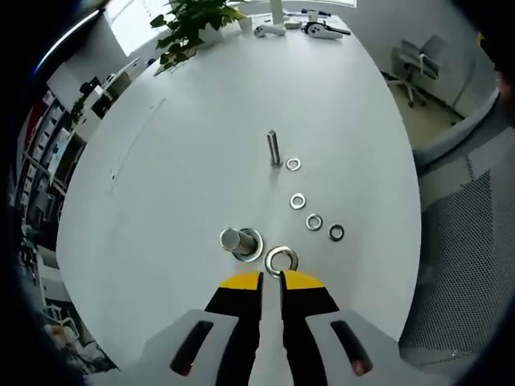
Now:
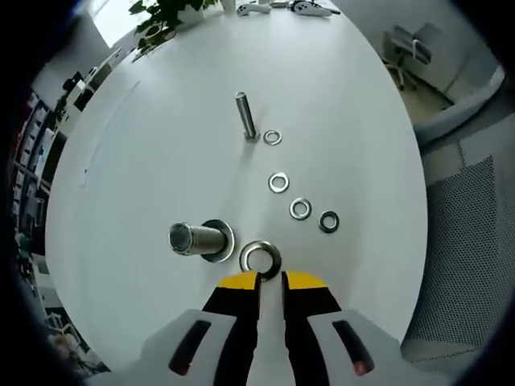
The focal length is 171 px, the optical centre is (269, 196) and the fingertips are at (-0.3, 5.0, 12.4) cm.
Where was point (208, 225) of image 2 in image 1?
[243, 232]
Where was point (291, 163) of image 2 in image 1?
[308, 186]
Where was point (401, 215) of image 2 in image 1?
[397, 228]
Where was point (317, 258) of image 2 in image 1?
[326, 261]
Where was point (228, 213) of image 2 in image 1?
[258, 224]
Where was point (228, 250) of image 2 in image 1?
[257, 252]
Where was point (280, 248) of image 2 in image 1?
[297, 253]
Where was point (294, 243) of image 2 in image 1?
[307, 248]
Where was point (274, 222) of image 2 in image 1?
[293, 231]
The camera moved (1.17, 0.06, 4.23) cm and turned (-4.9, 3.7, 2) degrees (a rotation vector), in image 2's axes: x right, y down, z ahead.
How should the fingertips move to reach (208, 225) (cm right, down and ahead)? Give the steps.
Match in image 1: (243, 232)
Lens distortion: too large to triangulate
Depth ≈ 13.8 cm
Right of the camera ≈ -5.3 cm
Down from the camera ≈ 2.5 cm
Offset = (right, down, depth) - fingertips = (-5.3, 2.5, 13.8) - (-0.3, 5.0, 12.4) = (-5.0, -2.5, 1.4) cm
Between the fingers? no
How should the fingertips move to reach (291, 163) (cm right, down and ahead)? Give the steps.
Match in image 1: (308, 186)
Lens distortion: small
Without the rotation = (308, 186) rotated by (4.9, -3.7, -2) degrees = (296, 170)
Parallax in y = 170 - 163 = 7 px, too small to triangulate
Depth ≈ 16.3 cm
Right of the camera = (x - centre x) * depth / focal length = (291 - 269) * 16.3 / 171 = 2.1 cm
Down from the camera = (y - centre y) * depth / focal length = (163 - 196) * 16.3 / 171 = -3.1 cm
Offset = (right, down, depth) - fingertips = (2.1, -3.1, 16.3) - (-0.3, 5.0, 12.4) = (2.4, -8.1, 3.9) cm
Between the fingers? no
